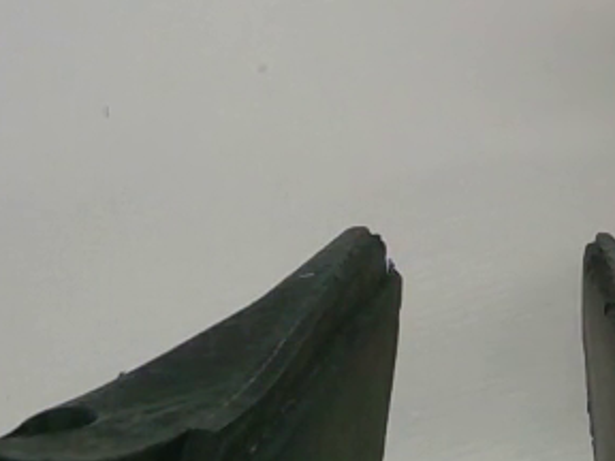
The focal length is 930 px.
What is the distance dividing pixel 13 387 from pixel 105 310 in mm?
54

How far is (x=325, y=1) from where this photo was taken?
572mm

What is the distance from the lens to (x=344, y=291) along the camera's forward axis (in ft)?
0.38

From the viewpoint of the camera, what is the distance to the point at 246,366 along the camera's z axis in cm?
9.4

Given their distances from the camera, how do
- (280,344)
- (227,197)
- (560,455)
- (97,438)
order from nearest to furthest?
(97,438) < (280,344) < (560,455) < (227,197)

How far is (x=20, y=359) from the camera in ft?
1.67

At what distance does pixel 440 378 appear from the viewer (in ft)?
1.49

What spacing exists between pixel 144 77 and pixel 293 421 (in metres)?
0.50

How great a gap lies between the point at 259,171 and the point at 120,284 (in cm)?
9.2

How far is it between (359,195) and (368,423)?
1.269ft

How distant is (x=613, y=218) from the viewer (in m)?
0.47

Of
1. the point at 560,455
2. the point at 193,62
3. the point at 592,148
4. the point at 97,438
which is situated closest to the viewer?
the point at 97,438

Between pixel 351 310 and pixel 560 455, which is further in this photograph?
pixel 560 455

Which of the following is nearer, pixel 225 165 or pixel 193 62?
pixel 225 165

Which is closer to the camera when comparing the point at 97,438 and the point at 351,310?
the point at 97,438

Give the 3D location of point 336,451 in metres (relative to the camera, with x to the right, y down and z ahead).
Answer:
(0.004, 0.024, 0.106)

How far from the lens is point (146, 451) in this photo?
0.07 m

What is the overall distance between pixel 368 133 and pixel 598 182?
0.13 metres

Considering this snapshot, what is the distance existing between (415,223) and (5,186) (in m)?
0.23

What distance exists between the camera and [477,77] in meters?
0.53

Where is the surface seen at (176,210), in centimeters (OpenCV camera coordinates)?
(-6.7, -1.2, 52.8)

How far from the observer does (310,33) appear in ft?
1.85

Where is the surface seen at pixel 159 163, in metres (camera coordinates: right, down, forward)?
(-0.079, -0.039, 0.544)
